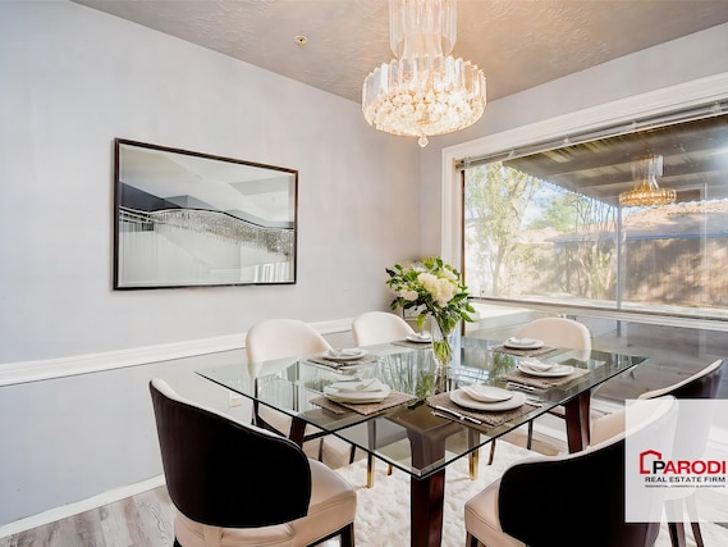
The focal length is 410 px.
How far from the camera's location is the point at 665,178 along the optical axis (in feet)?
8.37

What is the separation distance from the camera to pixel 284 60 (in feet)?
8.82

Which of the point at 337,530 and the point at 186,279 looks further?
the point at 186,279

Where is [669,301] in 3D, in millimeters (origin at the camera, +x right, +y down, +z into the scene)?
(1887, 174, 2527)

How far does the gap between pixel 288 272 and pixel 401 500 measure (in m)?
1.61

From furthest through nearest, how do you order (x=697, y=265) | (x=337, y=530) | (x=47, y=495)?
1. (x=697, y=265)
2. (x=47, y=495)
3. (x=337, y=530)

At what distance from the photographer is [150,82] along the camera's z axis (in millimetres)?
2318

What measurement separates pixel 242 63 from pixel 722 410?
361cm

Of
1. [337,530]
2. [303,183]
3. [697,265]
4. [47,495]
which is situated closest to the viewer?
[337,530]

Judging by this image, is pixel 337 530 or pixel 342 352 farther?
pixel 342 352

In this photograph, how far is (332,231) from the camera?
324 centimetres

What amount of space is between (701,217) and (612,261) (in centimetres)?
54

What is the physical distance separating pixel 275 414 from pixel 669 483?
1610 mm

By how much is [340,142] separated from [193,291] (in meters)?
1.64

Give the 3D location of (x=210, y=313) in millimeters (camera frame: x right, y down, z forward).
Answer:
(-966, 249, 2571)

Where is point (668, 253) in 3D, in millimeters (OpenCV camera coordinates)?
(1882, -127, 2531)

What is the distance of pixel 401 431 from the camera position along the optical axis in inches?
48.6

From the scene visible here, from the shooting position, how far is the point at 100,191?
84.9 inches

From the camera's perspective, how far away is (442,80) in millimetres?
1793

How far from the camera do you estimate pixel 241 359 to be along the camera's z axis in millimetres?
2698

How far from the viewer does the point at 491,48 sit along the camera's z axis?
252 cm

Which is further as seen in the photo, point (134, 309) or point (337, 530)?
point (134, 309)

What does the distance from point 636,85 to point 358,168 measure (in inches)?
77.8
